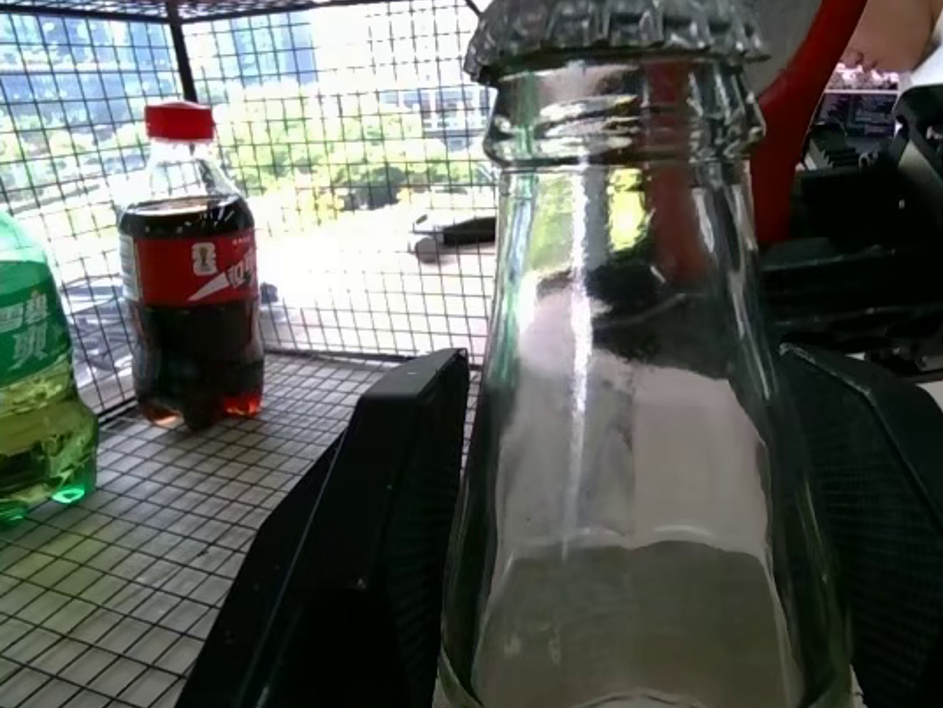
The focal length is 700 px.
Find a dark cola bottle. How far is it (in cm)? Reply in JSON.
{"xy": [185, 223], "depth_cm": 32.9}
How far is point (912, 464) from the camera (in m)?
0.065
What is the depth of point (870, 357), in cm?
13.6
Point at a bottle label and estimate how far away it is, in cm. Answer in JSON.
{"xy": [181, 269], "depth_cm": 33.1}
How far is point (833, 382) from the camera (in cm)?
8.2
